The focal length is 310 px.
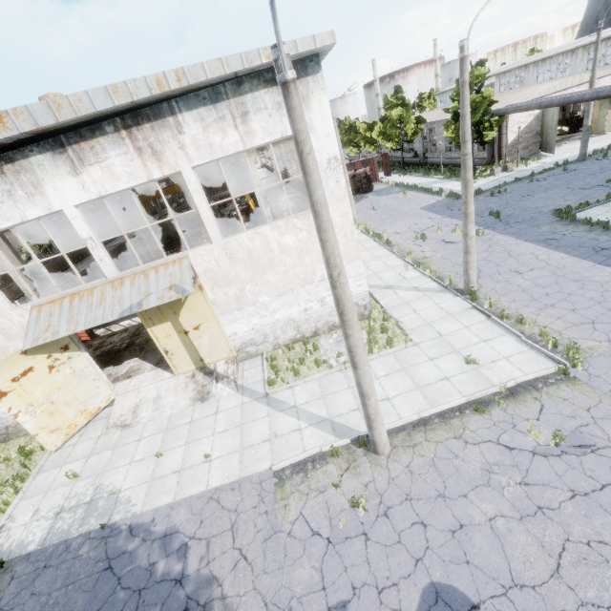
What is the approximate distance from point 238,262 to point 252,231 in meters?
1.32

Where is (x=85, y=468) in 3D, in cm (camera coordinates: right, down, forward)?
(-787, 582, 1093)

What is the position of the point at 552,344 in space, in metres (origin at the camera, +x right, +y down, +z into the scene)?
(7.83, 1.23, 9.70)

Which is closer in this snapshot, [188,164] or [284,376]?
[188,164]

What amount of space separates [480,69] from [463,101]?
21.3 m

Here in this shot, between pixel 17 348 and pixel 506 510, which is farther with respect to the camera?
pixel 17 348

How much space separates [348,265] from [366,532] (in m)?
8.95

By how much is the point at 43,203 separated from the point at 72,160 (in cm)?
177

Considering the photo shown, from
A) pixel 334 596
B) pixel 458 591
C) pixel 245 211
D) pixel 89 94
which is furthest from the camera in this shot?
pixel 245 211

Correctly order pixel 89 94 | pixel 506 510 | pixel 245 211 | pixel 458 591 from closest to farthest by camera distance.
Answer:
pixel 458 591 < pixel 506 510 < pixel 89 94 < pixel 245 211

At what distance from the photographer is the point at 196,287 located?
12023 millimetres

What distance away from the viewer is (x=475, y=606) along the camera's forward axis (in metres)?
5.39

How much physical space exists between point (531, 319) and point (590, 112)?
2337 centimetres

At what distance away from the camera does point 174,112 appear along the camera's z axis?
31.1 feet

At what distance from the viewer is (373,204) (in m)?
31.5

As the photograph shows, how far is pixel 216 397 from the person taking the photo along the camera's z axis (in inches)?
482

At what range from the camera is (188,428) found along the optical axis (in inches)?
441

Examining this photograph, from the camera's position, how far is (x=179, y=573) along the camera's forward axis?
717 cm

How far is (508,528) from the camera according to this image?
20.3ft

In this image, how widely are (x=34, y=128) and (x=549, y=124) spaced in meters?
38.0

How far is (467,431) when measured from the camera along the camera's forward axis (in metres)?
8.15

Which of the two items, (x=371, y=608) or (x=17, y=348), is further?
(x=17, y=348)

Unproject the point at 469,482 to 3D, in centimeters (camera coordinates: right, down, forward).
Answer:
(381, 412, 711)
